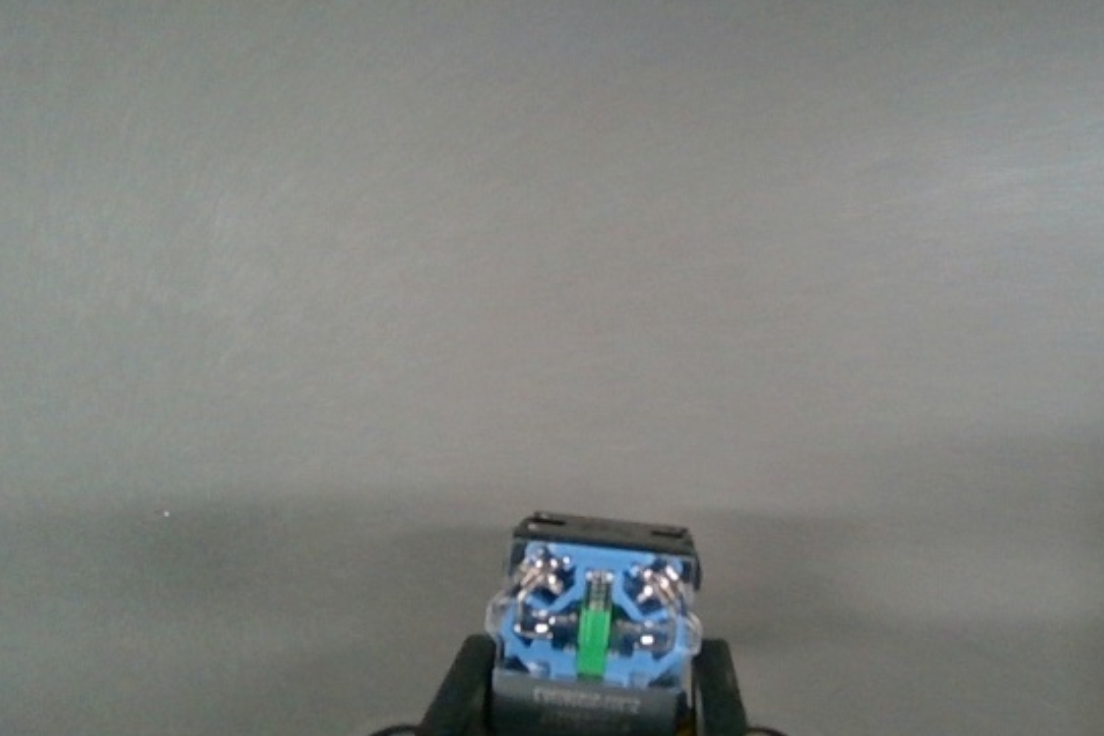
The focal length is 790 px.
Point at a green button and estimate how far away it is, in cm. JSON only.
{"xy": [590, 659], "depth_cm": 13.2}
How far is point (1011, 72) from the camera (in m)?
0.209
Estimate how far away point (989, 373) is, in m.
0.217
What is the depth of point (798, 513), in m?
0.222
